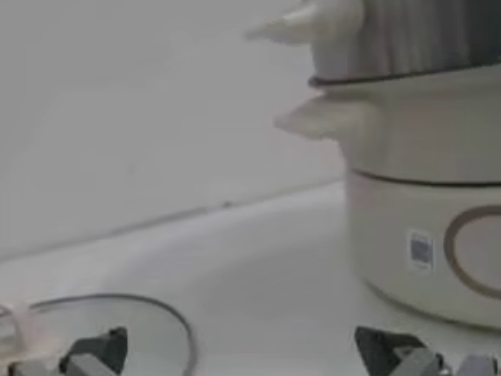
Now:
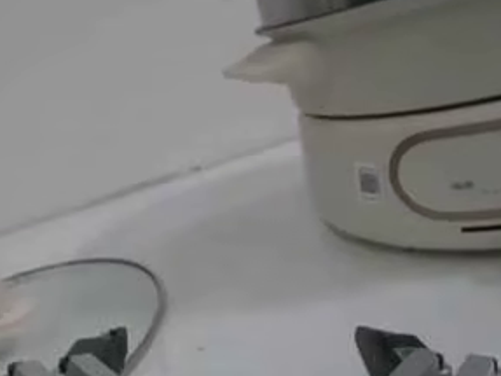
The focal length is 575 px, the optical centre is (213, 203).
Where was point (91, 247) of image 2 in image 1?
[119, 280]
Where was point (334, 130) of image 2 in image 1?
[387, 192]
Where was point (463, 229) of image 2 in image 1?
out of view
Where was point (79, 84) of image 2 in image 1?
[118, 113]
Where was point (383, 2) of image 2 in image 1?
[454, 72]
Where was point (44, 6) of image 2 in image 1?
[91, 34]
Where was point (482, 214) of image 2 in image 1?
out of view
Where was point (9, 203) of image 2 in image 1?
[38, 226]
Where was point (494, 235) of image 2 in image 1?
out of view
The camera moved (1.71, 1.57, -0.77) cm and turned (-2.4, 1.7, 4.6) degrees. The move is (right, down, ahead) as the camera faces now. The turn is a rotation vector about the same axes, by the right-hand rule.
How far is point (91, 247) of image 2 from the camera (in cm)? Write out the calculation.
Same point in image 1: (119, 280)
Lens distortion: small
With the camera's turn undone = (119, 280) rotated by (2.4, -1.7, -4.6) degrees = (107, 264)
Parallax in y = 264 - 247 = 17 px
Pixels from centre = 264 - 203 = 61 px
Depth = (focal length * move down - pixels from centre * move ahead) / parallax = (575 * 1.57 - 61 * (-0.77)) / 17 = (902.75 - (-46.97)) / 17 = 949.72 / 17 = 55.9 cm
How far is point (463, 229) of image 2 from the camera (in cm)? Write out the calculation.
Same point in image 1: out of view, so can't triangulate
Depth by eye ≈ 29.9 cm
